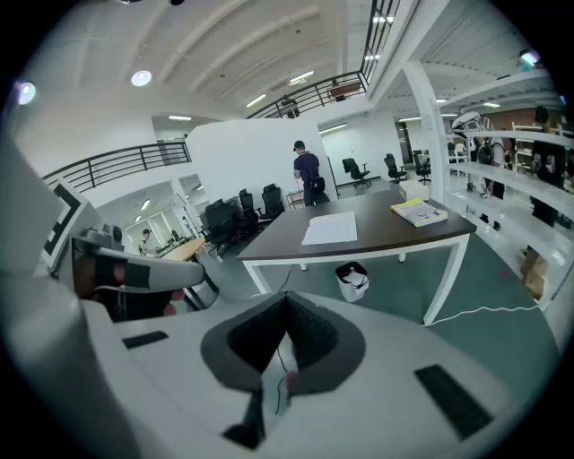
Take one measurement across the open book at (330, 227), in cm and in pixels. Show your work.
True size ≈ 27.7 cm
Edge pixels: (306, 230), (356, 225)
Size in the image = √((356 − 306)² + (230 − 225)²) = 50 px
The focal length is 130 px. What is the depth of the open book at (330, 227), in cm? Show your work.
Distance from the camera = focal length × true size ÷ size in the image = 130 × 27.7 ÷ 50 = 72.0 cm
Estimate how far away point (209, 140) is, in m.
3.393
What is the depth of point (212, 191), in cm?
406.8
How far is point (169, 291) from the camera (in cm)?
9.4
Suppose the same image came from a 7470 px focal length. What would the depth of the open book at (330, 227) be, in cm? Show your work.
Distance from the camera = focal length × true size ÷ size in the image = 7470 × 27.7 ÷ 50 = 4138.4 cm
